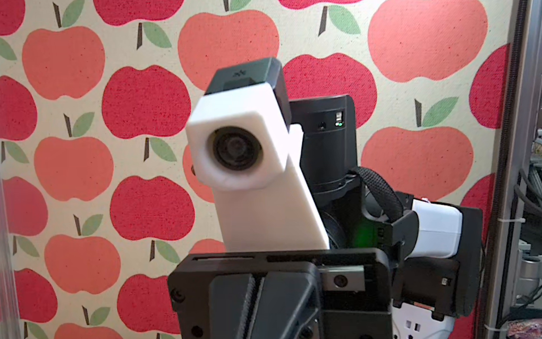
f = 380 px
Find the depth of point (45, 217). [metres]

That's 0.782 m.

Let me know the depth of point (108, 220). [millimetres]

Roughly 777 mm from the viewpoint.

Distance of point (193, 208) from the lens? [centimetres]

I'd estimate 76.9 cm.

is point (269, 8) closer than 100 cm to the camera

yes

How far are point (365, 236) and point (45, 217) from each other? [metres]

Roughly 0.763 m in a straight line.

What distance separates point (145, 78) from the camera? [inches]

Around 29.4 in.

